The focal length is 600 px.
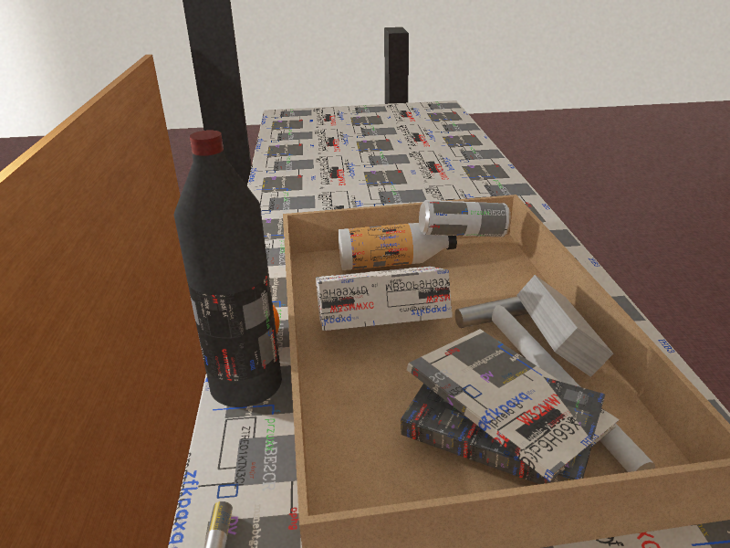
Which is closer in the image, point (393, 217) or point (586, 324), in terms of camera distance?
point (586, 324)

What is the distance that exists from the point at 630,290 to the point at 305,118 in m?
1.707

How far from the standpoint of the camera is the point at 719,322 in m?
2.425

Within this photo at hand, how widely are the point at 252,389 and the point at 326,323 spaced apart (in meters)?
0.120

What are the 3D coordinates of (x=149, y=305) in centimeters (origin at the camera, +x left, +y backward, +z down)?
(55.7, -154.5, 8.1)

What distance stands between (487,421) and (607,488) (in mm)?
121

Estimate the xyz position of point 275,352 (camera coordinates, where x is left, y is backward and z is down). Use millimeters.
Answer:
(105, -701, 91)

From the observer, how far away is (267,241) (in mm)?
1067

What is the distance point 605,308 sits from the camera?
0.748 metres

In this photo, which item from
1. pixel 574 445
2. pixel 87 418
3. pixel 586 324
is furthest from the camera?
pixel 87 418

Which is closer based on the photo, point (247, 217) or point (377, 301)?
point (247, 217)

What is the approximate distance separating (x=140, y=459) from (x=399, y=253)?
876mm

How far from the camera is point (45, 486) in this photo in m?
0.939

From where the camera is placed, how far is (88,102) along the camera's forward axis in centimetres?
126.3

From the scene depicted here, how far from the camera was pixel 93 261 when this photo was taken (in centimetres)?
119.5

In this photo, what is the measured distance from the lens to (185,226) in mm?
590

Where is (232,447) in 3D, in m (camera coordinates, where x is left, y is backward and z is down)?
(0.143, -0.645, 0.187)

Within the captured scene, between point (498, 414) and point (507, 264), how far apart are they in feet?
1.365

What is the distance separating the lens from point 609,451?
62.3 cm

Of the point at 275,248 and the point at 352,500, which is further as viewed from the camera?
the point at 275,248

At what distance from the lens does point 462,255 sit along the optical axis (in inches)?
39.27

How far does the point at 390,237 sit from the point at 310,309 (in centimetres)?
17.3

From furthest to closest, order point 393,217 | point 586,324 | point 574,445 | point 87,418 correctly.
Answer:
point 87,418
point 393,217
point 586,324
point 574,445
